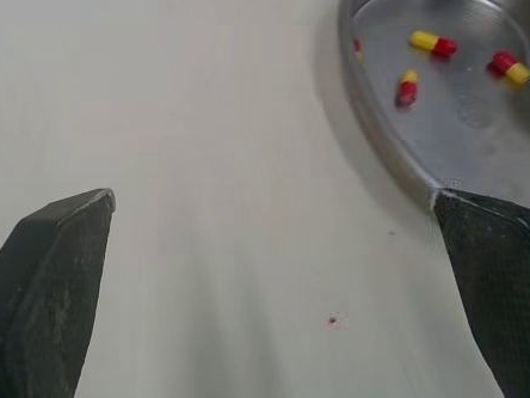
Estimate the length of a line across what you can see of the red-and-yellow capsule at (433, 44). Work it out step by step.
Real span ≈ 2.3 cm
Endpoints: (411, 36), (455, 52)
Apparent span = √((455 − 411)² + (52 − 36)²) = 47 px
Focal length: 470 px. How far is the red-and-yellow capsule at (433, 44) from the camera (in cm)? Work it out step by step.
Distance = focal length × real span / apparent span = 470 × 2.3 / 47 = 23.0 cm
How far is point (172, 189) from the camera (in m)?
0.196
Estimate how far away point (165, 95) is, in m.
0.224
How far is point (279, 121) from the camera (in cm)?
21.6
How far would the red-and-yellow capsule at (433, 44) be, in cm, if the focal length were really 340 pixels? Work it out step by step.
Distance = focal length × real span / apparent span = 340 × 2.3 / 47 = 16.6 cm
